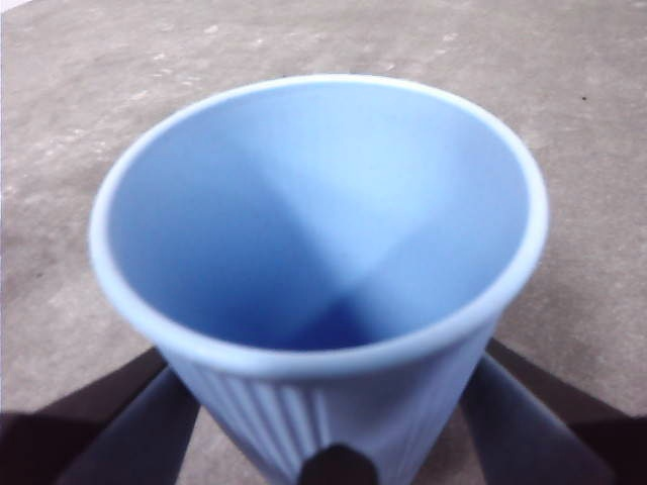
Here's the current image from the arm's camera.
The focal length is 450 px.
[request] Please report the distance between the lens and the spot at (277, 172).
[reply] 116 millimeters
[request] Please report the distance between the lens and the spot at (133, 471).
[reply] 88 millimeters
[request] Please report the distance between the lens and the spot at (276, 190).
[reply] 118 millimeters
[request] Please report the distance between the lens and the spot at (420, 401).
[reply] 69 millimeters
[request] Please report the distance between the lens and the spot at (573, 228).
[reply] 213 millimeters
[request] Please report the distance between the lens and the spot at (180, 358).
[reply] 61 millimeters
